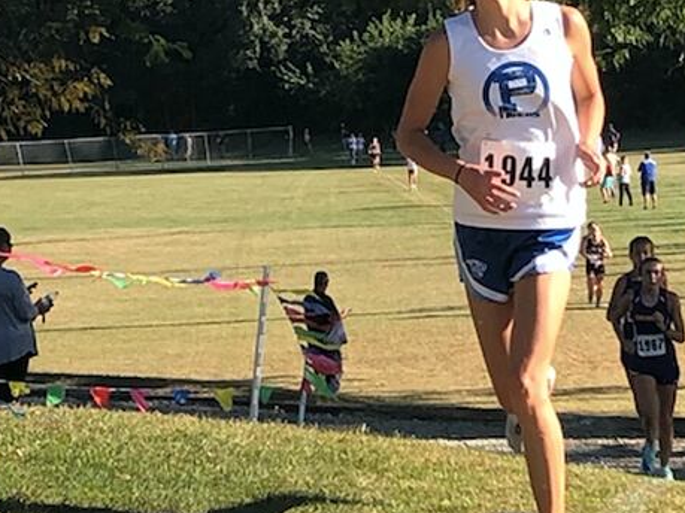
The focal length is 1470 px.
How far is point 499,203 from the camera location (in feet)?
15.0

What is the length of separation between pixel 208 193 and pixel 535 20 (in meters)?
54.8

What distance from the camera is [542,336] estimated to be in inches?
183

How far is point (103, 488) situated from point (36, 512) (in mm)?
652

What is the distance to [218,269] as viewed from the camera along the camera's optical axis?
31.7m

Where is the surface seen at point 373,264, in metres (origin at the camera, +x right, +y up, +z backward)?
(0.69, -0.18, -32.34)

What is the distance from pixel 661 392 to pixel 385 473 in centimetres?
525

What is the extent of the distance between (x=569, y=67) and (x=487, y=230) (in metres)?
0.58

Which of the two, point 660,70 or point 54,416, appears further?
point 660,70

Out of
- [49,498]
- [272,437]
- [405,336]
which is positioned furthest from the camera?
[405,336]

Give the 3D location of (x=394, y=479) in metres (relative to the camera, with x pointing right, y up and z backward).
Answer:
(0.23, -0.97, -6.40)

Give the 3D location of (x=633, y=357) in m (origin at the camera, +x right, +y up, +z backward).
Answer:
(2.21, -0.77, -11.26)

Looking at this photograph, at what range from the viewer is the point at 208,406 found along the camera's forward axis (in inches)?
578

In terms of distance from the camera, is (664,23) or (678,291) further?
(678,291)

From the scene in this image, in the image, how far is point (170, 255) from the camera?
1398 inches

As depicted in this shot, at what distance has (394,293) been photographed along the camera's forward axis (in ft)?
90.2

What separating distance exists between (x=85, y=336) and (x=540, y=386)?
61.7ft

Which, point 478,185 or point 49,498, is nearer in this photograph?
point 478,185

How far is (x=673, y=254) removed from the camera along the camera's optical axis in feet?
105

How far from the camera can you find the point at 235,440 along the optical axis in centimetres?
743

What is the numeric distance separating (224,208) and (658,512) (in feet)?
149

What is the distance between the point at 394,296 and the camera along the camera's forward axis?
1066 inches

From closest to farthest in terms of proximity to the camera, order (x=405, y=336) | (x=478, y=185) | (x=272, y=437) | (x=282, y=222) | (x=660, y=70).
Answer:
(x=478, y=185) → (x=272, y=437) → (x=405, y=336) → (x=282, y=222) → (x=660, y=70)
